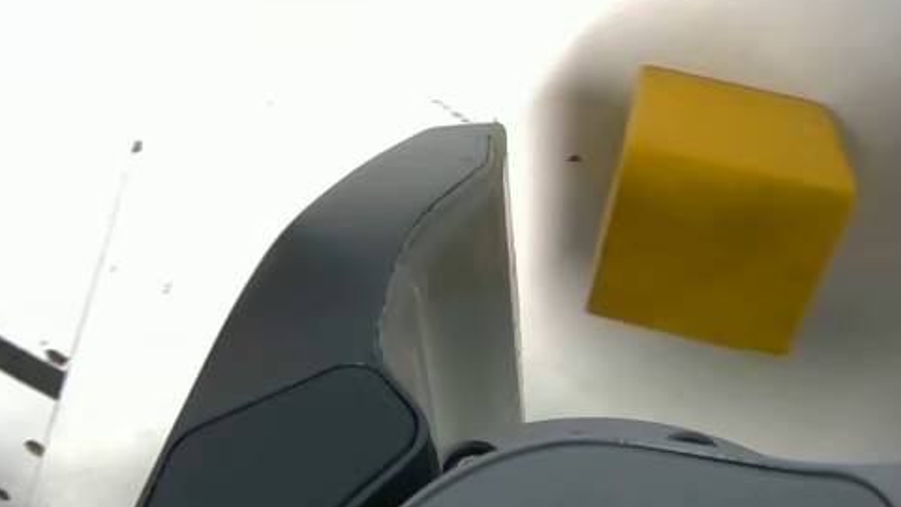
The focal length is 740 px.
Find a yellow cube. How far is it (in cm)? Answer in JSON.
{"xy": [719, 231], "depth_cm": 13.3}
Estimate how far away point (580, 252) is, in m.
0.19
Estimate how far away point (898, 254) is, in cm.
17.0
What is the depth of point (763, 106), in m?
0.15
